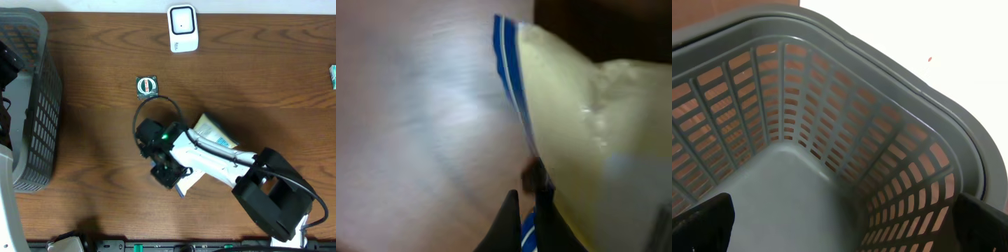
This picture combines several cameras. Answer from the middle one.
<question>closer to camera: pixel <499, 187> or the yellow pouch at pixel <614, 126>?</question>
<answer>It's the yellow pouch at pixel <614, 126>.</answer>
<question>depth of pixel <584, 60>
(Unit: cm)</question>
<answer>Looks like 6.7 cm.</answer>
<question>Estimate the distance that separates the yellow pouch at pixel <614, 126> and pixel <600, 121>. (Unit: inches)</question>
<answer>Roughly 0.2 in.</answer>
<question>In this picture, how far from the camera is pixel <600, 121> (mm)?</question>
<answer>That's 74 mm.</answer>
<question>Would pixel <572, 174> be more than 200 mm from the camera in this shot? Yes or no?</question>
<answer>no</answer>
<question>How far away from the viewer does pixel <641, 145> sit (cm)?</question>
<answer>Maybe 7.5 cm.</answer>
